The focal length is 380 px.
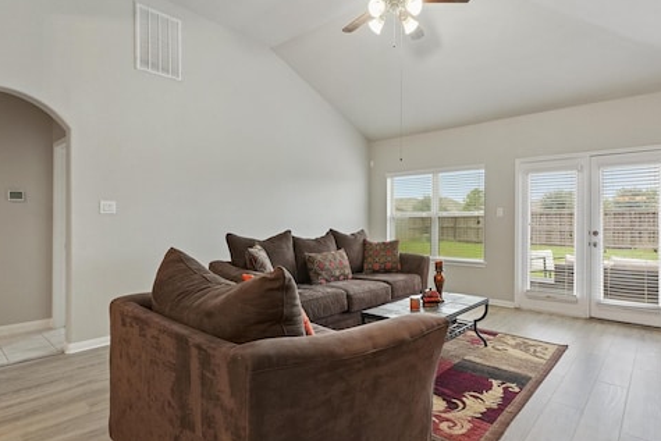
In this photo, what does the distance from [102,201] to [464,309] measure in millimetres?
3328

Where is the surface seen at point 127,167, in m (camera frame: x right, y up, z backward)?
(-1.90, 0.50, -3.79)

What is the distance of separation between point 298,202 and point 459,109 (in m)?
2.50

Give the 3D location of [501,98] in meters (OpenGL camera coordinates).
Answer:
(2.10, 1.49, -4.46)

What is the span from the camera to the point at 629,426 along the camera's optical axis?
1.96m

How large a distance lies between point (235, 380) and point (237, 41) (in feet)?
14.6

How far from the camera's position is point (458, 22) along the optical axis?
144 inches

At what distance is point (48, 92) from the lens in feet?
11.1

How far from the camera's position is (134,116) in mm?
3836

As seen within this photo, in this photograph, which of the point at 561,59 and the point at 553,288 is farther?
the point at 553,288

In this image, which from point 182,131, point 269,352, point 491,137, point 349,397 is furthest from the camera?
point 491,137

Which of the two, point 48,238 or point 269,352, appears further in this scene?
point 48,238

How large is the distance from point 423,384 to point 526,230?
3.75m

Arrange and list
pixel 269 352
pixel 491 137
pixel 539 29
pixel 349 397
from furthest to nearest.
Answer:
pixel 491 137
pixel 539 29
pixel 349 397
pixel 269 352

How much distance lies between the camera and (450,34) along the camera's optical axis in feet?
12.5

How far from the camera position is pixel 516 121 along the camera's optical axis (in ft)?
15.4

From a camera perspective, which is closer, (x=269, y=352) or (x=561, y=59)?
(x=269, y=352)

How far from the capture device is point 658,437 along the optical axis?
1847mm

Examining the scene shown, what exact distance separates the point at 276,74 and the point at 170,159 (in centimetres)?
184

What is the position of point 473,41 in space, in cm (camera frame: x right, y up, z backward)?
(149, 185, -379)

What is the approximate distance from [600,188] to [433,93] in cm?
226

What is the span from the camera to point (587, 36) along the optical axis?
328 centimetres

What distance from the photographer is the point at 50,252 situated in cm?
434
